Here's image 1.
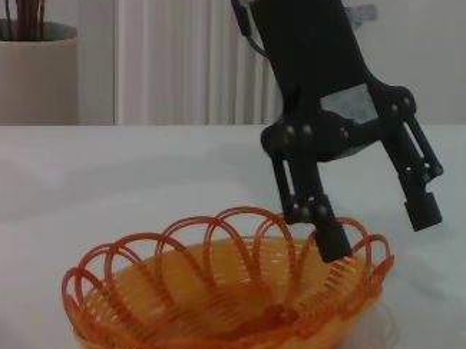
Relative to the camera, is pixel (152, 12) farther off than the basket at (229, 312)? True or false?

True

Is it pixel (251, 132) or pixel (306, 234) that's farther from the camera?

pixel (251, 132)

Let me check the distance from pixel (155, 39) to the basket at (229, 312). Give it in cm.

139.2

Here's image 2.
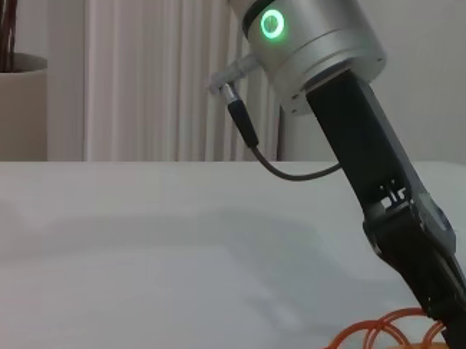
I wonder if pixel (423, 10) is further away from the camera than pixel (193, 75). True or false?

False

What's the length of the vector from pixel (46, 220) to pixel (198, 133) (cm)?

123.7

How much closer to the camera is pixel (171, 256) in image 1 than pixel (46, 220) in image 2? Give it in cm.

18.3

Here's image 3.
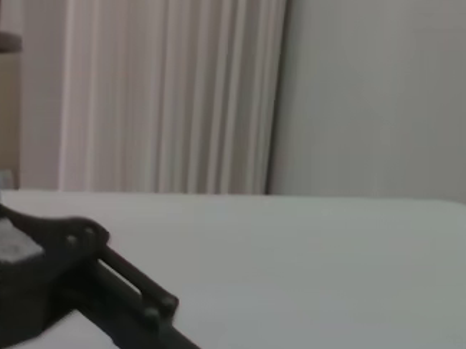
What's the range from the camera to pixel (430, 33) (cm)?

112.2

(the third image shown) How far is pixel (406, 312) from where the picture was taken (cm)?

51.5

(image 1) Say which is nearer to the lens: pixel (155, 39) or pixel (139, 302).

pixel (139, 302)

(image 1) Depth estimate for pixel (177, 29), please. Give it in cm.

179.6

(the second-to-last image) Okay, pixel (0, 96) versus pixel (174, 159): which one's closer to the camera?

pixel (174, 159)

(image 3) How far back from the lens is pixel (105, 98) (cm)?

167.2

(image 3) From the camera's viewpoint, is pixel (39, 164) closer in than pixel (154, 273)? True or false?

False

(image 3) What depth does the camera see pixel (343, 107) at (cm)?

143.2

